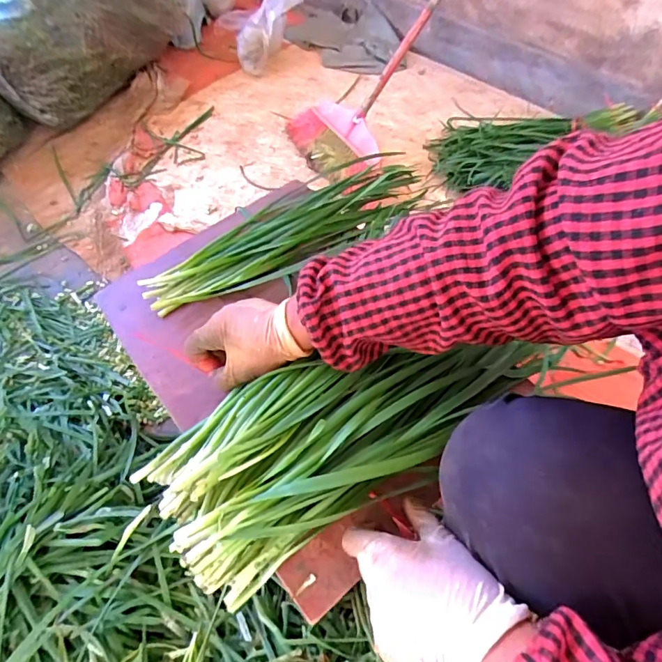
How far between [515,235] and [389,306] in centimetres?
10.3

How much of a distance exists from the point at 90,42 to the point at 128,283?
965mm

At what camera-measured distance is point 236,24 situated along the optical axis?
139.0cm

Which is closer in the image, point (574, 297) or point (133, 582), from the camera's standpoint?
point (574, 297)

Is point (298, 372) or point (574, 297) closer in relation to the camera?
point (574, 297)

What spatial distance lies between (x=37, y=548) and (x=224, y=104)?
1157 mm

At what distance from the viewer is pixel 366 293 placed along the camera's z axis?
1.113ft

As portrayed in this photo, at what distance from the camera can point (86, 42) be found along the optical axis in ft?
3.60

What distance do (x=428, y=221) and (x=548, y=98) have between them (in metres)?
1.14

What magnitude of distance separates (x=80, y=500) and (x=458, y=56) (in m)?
1.43

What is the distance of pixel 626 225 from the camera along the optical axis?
0.23m

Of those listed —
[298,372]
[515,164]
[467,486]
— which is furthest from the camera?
[515,164]

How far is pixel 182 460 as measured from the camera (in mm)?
354

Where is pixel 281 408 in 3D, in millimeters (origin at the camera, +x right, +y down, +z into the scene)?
(-42, 67, 370)

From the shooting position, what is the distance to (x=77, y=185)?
3.569 ft

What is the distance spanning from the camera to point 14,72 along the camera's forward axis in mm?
1039

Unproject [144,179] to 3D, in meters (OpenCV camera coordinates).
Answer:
(-0.472, -0.384, 1.092)

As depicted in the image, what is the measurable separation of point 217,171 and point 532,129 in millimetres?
774

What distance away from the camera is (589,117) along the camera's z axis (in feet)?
3.36

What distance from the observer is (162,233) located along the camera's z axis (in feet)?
3.27

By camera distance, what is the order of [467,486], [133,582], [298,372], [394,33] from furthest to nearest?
[394,33]
[133,582]
[298,372]
[467,486]

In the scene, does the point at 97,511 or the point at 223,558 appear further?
the point at 97,511

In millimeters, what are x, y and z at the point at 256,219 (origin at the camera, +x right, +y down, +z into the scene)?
(-101, -151, 585)
